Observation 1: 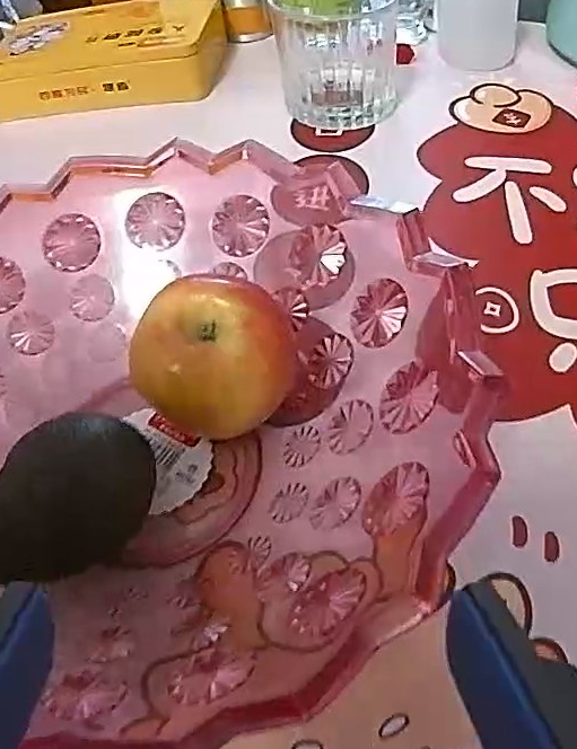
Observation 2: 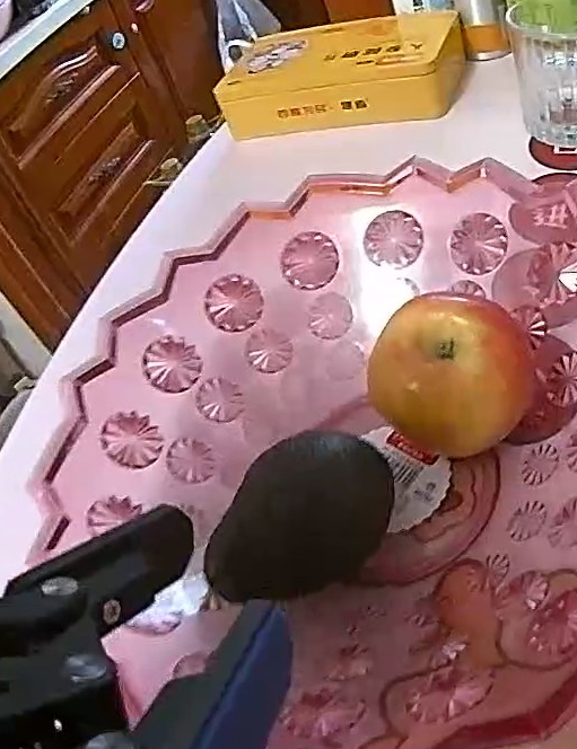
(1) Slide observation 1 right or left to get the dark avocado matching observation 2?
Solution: right
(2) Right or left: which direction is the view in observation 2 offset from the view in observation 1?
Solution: left
